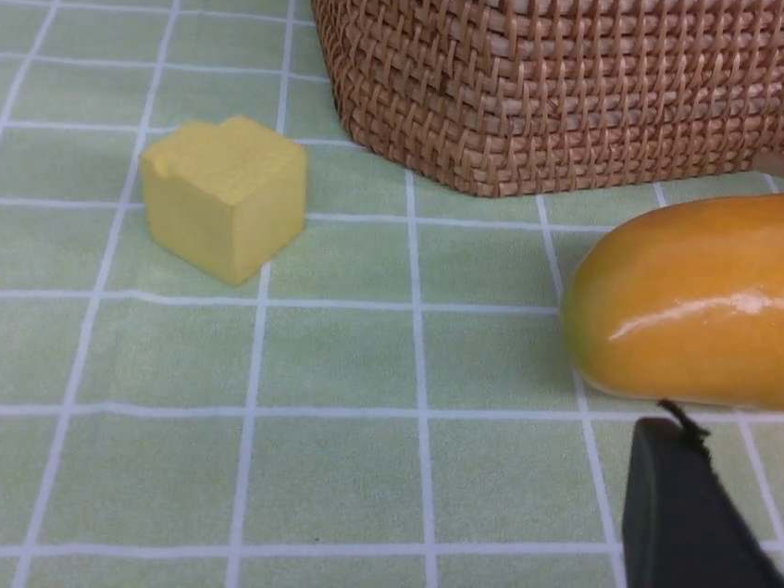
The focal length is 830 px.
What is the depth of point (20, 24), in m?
0.34
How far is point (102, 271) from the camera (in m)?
0.25
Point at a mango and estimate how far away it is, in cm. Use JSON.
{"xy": [769, 302], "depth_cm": 21.1}
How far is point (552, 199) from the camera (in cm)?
30.4
